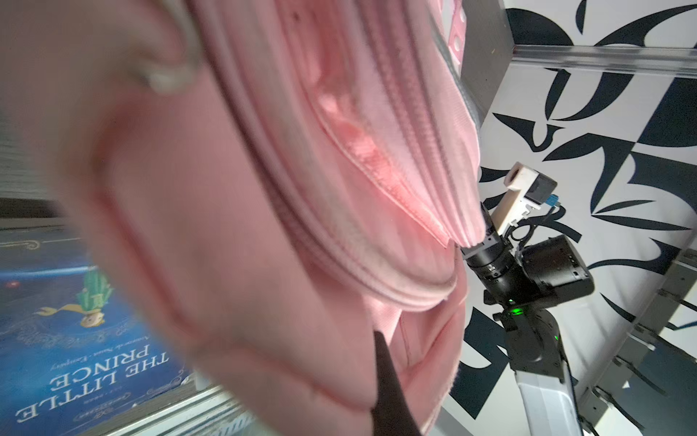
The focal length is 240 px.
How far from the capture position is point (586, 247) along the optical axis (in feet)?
1.81

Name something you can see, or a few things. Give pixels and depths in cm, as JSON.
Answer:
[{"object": "blue Little Prince", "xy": [75, 339], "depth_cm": 20.2}]

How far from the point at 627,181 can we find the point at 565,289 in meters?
0.43

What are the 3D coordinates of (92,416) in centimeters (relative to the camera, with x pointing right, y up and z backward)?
(-25.4, -18.7, -23.6)

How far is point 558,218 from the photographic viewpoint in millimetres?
588

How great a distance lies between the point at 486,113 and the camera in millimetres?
651

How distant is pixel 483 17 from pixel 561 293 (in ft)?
1.54

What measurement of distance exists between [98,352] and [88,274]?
80 mm

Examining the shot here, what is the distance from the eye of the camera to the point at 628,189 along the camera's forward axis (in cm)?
51.5

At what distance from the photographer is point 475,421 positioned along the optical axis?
67.1 cm

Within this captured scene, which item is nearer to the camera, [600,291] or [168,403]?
[168,403]

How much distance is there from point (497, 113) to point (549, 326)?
0.58 metres

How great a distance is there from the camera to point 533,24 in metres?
0.56

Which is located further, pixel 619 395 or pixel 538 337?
pixel 619 395

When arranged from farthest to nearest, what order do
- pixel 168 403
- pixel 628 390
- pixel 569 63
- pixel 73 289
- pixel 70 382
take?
pixel 569 63 → pixel 628 390 → pixel 168 403 → pixel 70 382 → pixel 73 289

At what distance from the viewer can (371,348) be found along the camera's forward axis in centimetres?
7.5

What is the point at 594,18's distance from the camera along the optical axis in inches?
19.15

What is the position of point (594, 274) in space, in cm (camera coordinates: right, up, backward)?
(53.2, -13.2, -53.8)
